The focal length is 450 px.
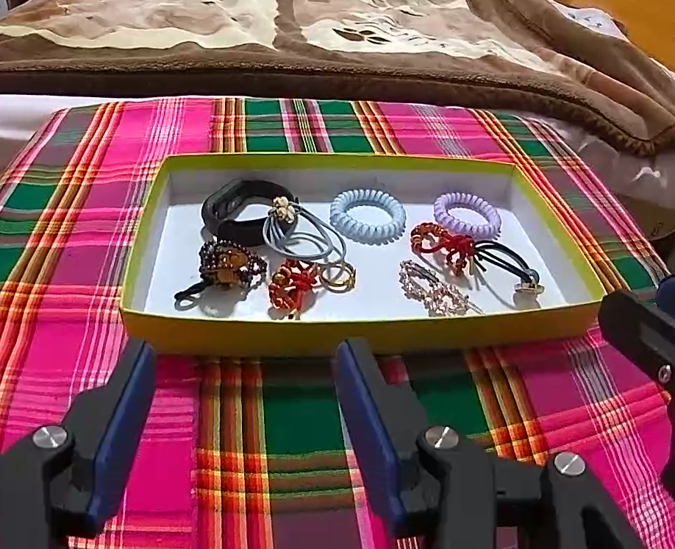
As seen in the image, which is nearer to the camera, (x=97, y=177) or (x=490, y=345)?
(x=490, y=345)

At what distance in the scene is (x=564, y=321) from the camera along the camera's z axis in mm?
248

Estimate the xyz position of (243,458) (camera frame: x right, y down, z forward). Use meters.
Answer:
(-0.039, 0.083, 0.188)

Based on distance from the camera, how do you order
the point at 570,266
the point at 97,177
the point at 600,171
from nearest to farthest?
the point at 570,266, the point at 97,177, the point at 600,171

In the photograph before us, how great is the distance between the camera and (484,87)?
60.2 cm

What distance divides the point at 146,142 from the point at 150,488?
0.305m

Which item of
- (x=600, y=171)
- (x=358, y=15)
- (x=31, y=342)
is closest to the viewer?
(x=31, y=342)

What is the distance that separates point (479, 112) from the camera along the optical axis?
1.597 feet

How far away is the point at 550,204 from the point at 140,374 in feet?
1.222

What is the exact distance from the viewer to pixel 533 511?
0.241 feet

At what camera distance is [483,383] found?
235mm

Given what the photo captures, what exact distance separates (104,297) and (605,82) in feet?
3.276

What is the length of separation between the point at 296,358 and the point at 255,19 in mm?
930

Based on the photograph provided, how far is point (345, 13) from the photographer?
105.2 cm

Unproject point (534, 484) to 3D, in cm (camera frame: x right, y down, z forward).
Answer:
(4.0, 4.1, 7.6)

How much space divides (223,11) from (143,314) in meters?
0.987

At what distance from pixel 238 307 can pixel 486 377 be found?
0.143 meters

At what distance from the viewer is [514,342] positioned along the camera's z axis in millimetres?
253

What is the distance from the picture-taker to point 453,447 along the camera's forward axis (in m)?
0.081

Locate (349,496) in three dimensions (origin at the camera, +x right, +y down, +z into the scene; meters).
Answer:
(0.009, 0.097, 0.183)

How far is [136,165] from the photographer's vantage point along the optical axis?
0.339 meters

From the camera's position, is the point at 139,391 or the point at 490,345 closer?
the point at 139,391

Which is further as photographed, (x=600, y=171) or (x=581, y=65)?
(x=581, y=65)
